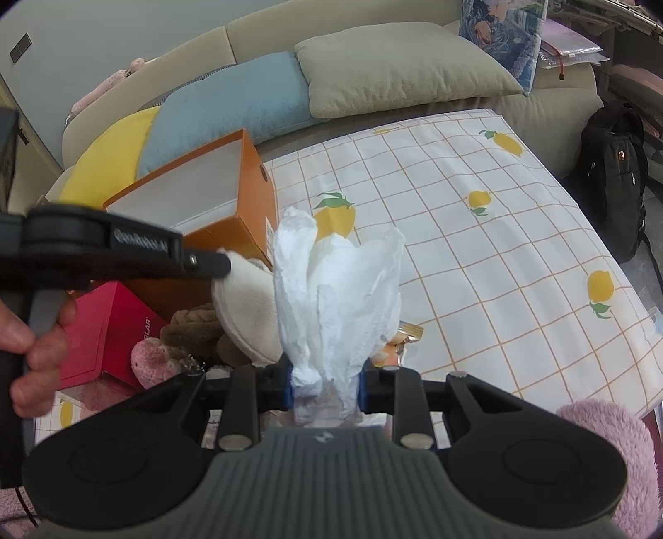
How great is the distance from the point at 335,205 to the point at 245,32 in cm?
98.6

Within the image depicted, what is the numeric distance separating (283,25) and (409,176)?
94.8cm

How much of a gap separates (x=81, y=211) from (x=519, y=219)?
1.316 ft

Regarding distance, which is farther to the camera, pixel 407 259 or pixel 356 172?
pixel 356 172

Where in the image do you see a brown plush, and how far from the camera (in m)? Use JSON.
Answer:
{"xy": [194, 327], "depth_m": 0.261}

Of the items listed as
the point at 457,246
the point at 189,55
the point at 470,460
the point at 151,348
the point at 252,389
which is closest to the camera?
the point at 470,460

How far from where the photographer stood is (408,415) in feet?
0.219

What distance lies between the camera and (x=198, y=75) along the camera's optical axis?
3.031ft

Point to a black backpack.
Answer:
[613,182]

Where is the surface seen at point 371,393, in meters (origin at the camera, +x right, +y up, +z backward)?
(0.014, -0.035, -0.091)

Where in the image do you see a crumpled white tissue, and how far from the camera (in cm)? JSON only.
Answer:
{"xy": [340, 290], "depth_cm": 11.5}

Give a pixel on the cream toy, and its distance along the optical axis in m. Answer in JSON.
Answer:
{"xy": [245, 307], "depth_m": 0.194}

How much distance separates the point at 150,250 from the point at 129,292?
223 mm

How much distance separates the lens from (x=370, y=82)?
0.471 m

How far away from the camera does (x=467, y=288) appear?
29.1 centimetres

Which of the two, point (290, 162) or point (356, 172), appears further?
point (290, 162)

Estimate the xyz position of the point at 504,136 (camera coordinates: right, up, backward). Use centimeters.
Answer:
(30.6, 24.7, -43.2)

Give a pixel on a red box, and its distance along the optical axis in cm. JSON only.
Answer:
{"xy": [108, 327], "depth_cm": 23.7}

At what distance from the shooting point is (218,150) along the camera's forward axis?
41.1 cm

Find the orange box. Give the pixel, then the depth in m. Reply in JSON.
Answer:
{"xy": [248, 231], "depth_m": 0.285}

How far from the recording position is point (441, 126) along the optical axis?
45.9 centimetres

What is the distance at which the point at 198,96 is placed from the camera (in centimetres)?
59.5

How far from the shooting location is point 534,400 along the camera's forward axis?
0.210 metres
